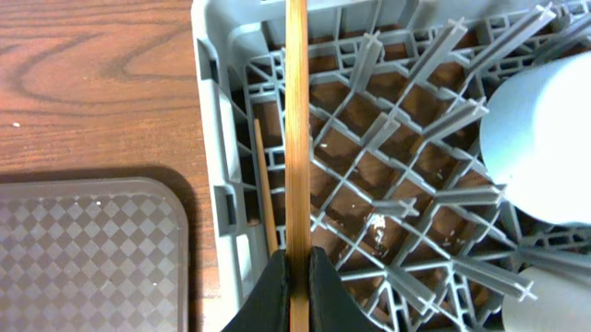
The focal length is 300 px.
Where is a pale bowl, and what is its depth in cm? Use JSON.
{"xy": [540, 138], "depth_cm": 17.4}
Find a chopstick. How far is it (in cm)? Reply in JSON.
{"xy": [295, 130], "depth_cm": 8.9}
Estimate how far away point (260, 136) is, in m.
0.260
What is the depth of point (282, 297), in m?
0.068
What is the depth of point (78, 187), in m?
0.282
